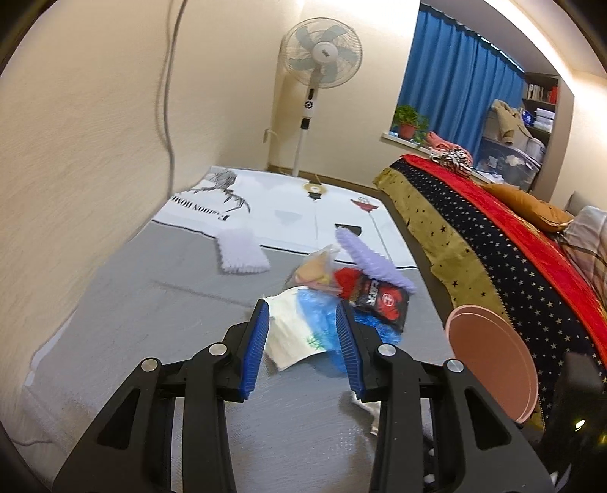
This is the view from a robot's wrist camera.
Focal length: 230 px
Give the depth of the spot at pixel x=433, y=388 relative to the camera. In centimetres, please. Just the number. 6.1
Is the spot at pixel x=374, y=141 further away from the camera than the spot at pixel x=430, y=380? yep
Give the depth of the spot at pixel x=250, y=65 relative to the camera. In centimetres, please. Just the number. 58.9
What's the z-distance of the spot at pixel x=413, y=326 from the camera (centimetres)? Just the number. 27.5
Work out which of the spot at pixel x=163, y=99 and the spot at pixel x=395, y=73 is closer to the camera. spot at pixel x=163, y=99
